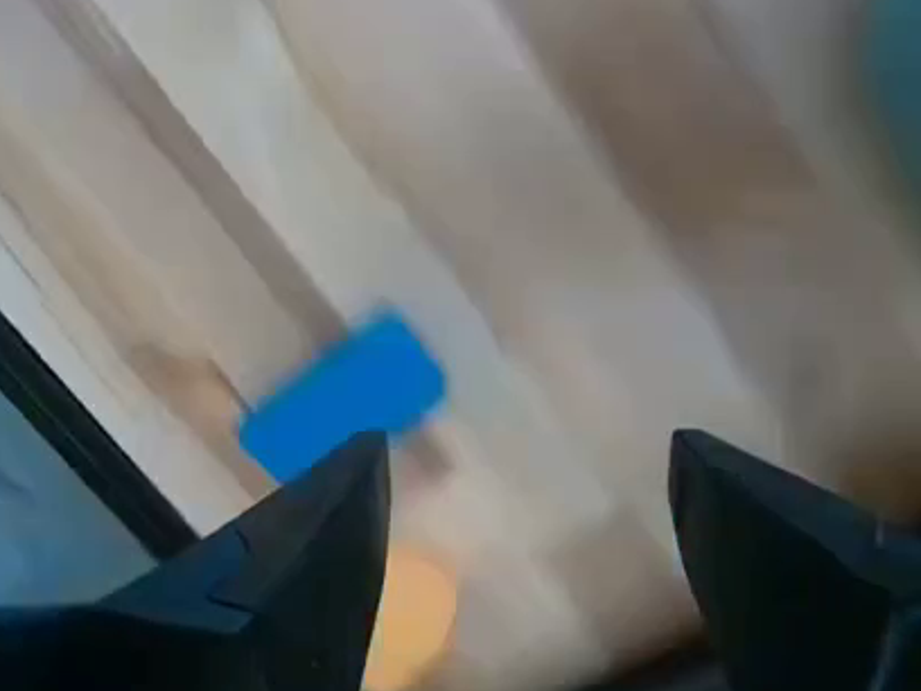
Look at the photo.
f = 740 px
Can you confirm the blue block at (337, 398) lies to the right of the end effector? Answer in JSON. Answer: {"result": false}
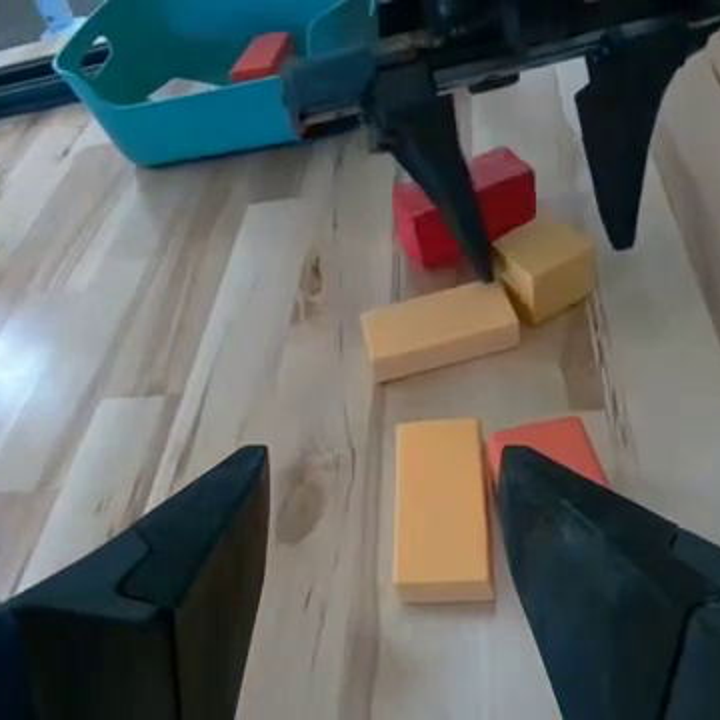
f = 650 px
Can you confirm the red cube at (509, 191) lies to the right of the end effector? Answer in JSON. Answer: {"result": true}
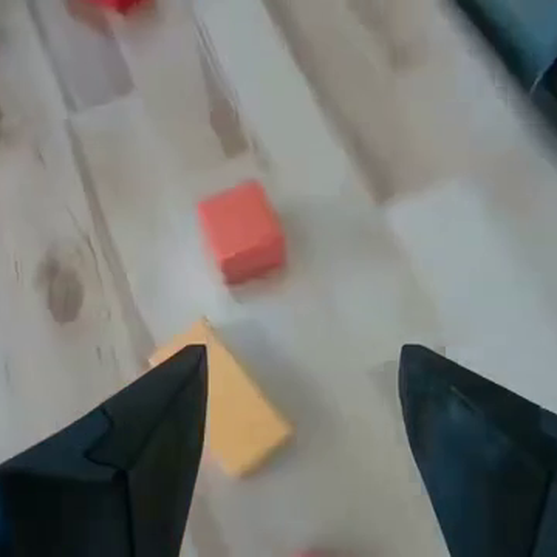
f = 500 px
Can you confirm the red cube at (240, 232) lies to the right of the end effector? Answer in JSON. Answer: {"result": false}
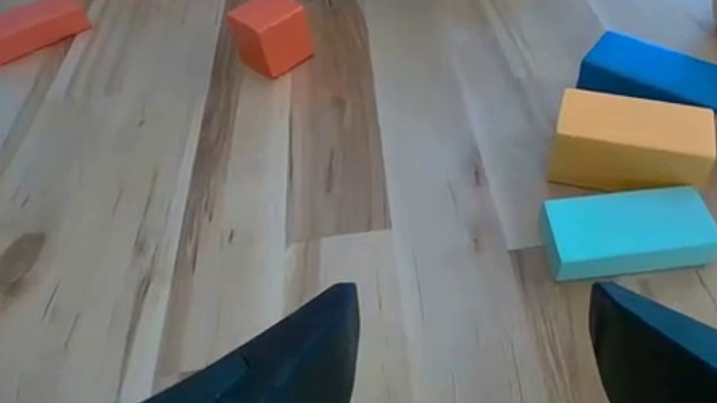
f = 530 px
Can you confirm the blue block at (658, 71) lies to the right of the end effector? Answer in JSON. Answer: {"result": true}
